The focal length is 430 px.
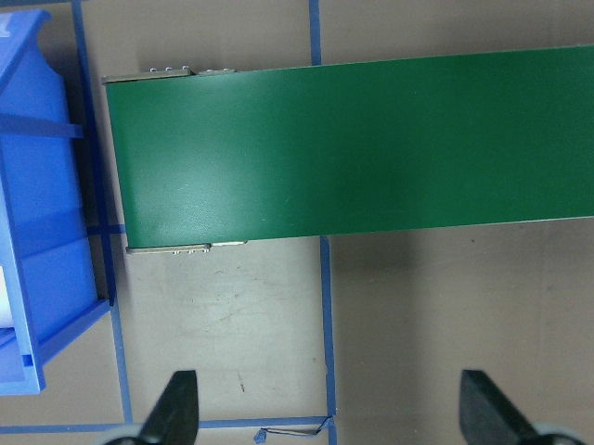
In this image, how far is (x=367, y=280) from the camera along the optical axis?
47.6 cm

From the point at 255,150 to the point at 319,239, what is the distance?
0.13 metres

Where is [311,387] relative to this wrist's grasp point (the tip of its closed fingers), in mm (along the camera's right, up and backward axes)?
(1, -132, -338)

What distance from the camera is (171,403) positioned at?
12.1 centimetres

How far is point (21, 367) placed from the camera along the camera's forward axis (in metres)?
0.37

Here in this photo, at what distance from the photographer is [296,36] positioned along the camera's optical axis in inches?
17.14

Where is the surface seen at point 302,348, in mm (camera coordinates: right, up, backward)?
(3, -141, -490)

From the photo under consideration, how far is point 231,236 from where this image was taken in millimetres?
400

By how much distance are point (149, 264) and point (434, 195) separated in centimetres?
31.0

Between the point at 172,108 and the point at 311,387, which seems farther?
the point at 311,387

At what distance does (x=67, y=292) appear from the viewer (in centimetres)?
42.3

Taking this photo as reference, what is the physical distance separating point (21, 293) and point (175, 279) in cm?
16.0

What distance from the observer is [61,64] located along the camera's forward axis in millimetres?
444

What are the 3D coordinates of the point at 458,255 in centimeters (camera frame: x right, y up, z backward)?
(17.4, -3.4, -46.9)

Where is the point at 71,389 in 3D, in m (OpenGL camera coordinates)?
(-0.268, -0.195, -0.504)

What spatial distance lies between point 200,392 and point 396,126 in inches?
14.50

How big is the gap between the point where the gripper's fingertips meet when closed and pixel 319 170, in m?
0.25

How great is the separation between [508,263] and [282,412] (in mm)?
306

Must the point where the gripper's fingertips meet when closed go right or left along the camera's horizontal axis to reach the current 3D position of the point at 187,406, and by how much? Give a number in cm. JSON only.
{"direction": "left", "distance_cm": 4.7}

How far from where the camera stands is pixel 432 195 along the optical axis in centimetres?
39.0

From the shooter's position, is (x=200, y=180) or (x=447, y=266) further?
(x=447, y=266)

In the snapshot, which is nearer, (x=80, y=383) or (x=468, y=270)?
(x=468, y=270)

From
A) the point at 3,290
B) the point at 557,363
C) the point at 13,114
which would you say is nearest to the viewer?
the point at 13,114

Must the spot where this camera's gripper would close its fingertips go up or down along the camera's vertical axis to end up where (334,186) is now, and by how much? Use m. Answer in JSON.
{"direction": "up", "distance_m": 0.092}

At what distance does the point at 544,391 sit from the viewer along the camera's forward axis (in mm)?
493

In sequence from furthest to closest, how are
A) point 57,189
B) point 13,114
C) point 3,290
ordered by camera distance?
point 3,290 > point 57,189 > point 13,114

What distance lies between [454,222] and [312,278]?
0.539 ft
